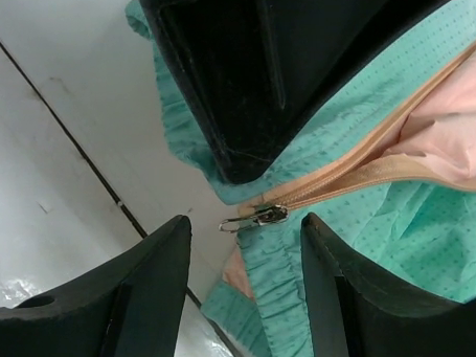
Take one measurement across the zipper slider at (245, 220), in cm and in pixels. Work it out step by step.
Real size ~ 2.7 cm
Edges: (218, 227), (288, 211)
Size in pixels = sqrt((288 - 218)**2 + (227 - 211)**2) = 72 px
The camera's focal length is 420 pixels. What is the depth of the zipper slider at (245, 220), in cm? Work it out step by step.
Depth = focal length * real size / size in pixels = 420 * 2.7 / 72 = 15.8 cm
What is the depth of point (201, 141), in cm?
15.5
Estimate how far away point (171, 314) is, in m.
0.118
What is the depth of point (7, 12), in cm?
22.8
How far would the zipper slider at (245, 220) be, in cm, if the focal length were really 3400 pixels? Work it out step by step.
Depth = focal length * real size / size in pixels = 3400 * 2.7 / 72 = 127.5 cm
